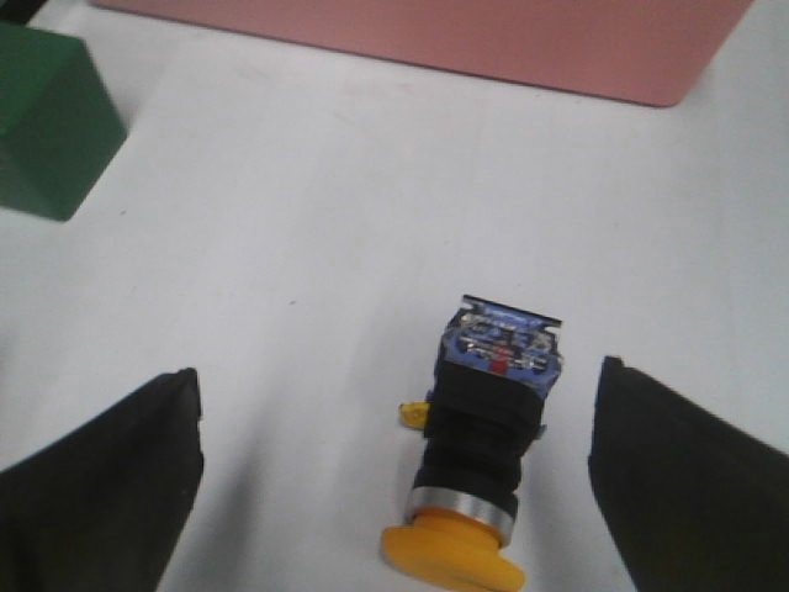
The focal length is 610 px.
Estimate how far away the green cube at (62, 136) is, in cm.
21.8
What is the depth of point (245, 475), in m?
0.19
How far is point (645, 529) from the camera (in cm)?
9.9
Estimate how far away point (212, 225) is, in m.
0.23
